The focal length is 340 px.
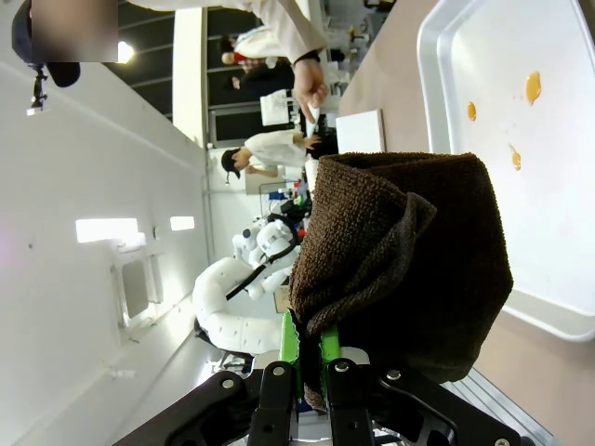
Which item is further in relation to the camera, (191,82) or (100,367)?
(191,82)

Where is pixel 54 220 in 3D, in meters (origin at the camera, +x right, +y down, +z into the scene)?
(-1.678, -0.057, 1.926)

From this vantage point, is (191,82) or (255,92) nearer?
(255,92)

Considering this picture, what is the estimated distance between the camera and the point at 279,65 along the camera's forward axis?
3781mm

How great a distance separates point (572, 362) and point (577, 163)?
0.17 m

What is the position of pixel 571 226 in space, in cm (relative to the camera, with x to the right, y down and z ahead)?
(22.8, -0.2, 21.8)

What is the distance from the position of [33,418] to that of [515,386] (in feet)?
7.42

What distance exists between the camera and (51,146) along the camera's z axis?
1.90m

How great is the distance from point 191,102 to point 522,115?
6.41 m

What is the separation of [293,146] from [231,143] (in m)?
4.08

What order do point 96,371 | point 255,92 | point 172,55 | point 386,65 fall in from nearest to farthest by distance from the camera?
point 386,65 → point 96,371 → point 255,92 → point 172,55

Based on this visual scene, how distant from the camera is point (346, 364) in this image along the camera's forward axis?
0.10 metres

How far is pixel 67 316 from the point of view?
193.3cm

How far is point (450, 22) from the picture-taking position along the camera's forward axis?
0.35 metres

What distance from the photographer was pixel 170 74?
5.71 m

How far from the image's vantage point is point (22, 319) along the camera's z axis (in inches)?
57.98

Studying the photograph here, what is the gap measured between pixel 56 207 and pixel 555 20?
2602 mm

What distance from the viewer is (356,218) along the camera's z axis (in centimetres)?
11.2

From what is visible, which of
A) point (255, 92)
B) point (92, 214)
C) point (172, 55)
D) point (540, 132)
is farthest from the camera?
point (172, 55)

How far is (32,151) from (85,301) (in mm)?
1168

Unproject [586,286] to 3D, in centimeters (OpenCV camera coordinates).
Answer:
(23.3, 4.7, 20.0)

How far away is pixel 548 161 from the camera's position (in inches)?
9.45
